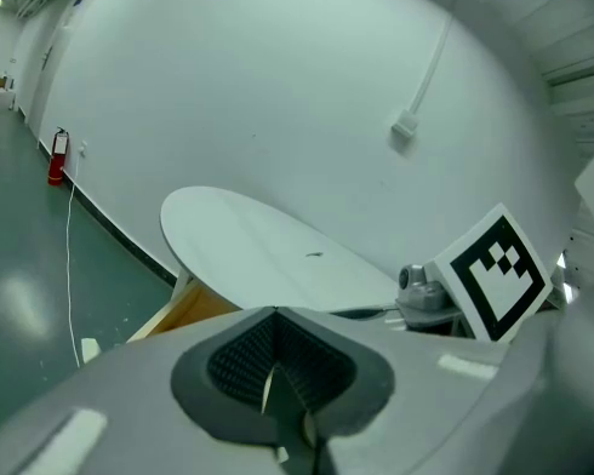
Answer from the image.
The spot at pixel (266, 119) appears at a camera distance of 25 inches.
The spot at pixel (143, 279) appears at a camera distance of 32 inches.
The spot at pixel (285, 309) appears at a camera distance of 4 inches.
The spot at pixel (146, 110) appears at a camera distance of 24 inches.
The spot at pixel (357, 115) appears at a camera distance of 25 inches.
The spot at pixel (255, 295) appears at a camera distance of 10 inches.
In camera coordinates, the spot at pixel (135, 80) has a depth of 22 inches.
